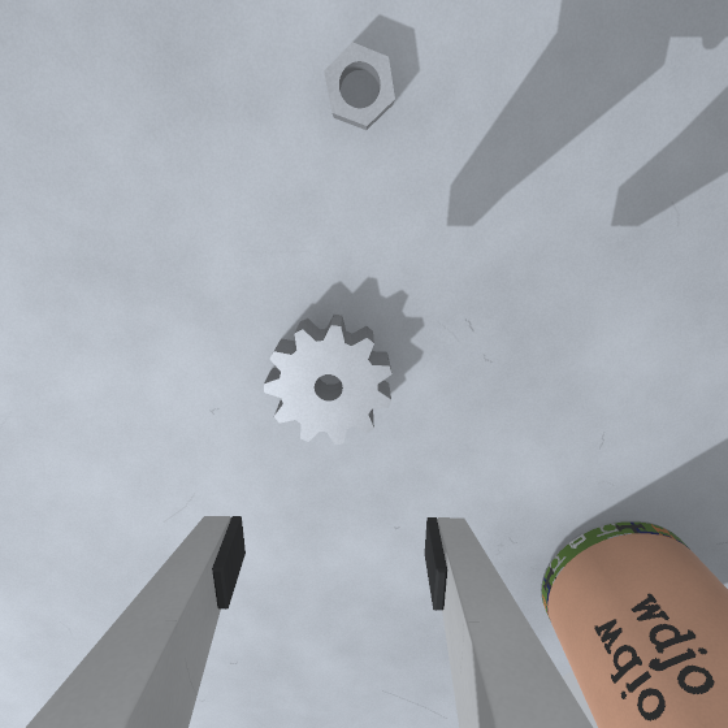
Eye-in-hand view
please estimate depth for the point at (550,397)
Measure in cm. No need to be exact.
19 cm
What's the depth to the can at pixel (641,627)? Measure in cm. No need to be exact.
16 cm
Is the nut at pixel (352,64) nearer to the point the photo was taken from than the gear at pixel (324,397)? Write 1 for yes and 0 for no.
1
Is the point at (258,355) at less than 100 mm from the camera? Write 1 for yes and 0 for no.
0
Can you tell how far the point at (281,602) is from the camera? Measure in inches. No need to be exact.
9 in
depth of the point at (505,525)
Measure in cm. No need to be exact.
21 cm
